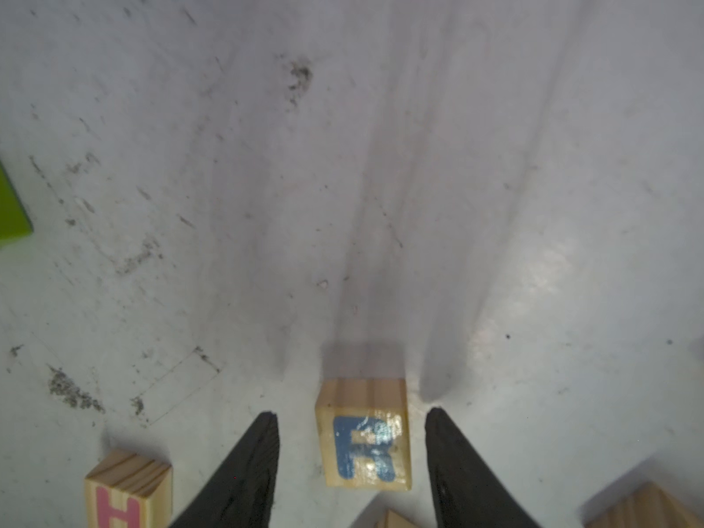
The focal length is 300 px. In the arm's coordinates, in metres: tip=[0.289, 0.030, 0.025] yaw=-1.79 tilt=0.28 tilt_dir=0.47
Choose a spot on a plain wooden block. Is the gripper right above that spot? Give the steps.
Plain wooden block: at (648, 508)
Spot straight below the gripper: (350, 428)
Error right in the picture: about 0.094 m
Error up in the picture: about -0.022 m
Picture right, in the arm's axes = (cos(yaw), sin(yaw)) = (cos(-1.79), sin(-1.79)) = (-0.217, -0.976)
Picture up, in the arm's axes = (-sin(yaw), cos(yaw)) = (0.976, -0.217)
Move = error right * picture right + error up * picture up = 0.094 * (-0.217, -0.976) + (-0.022) * (0.976, -0.217) = (-0.042, -0.087) m
New position = tip + move = (0.289, 0.030) + (-0.042, -0.087) = (0.247, -0.057) m
Length of the move = sqrt((-0.042)^2 + (-0.087)^2) = 0.097 m
Lined up (within 0.02 m)? 0.097 >= 0.02, so no
